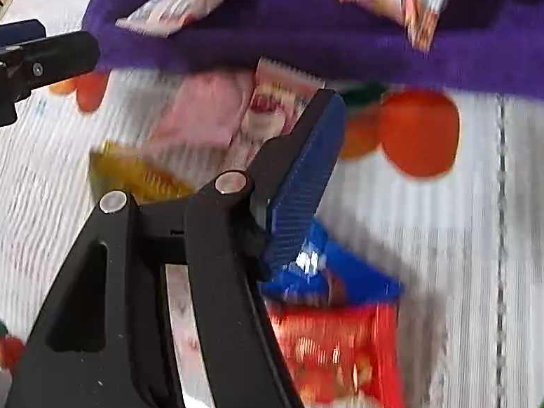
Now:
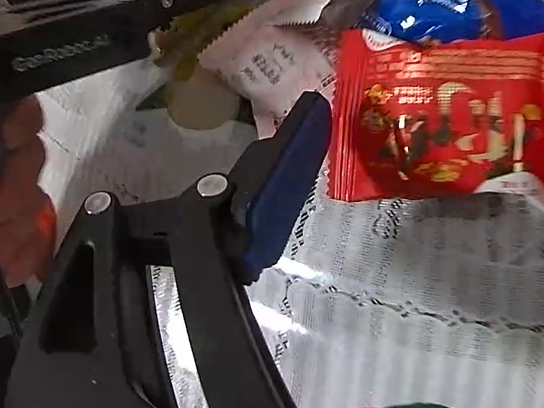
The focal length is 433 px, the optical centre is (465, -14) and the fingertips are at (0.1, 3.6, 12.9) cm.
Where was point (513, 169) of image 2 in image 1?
[354, 393]
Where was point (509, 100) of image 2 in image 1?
[346, 355]
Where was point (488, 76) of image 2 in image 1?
[329, 339]
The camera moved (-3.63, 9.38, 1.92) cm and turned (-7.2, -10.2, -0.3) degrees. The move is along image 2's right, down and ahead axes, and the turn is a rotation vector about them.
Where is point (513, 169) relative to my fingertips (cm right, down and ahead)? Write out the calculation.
In image 1: (354, 393)
Lens distortion: too large to triangulate
Depth by eye ≈ 11.0 cm
Right of the camera ≈ 1.3 cm
Down from the camera ≈ 5.0 cm
Offset = (right, down, depth) - fingertips = (1.3, 5.0, 11.0) - (0.1, 3.6, 12.9) = (1.2, 1.4, -1.9) cm
Between the fingers? yes
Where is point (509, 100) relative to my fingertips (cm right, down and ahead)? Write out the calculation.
In image 1: (346, 355)
Lens distortion: too large to triangulate
Depth by eye ≈ 11.8 cm
Right of the camera = (x - centre x) * depth / focal length = (509 - 465) * 11.8 / 433 = 1.2 cm
Down from the camera = (y - centre y) * depth / focal length = (100 - (-14)) * 11.8 / 433 = 3.1 cm
Offset = (right, down, depth) - fingertips = (1.2, 3.1, 11.8) - (0.1, 3.6, 12.9) = (1.1, -0.5, -1.1) cm
Between the fingers? yes
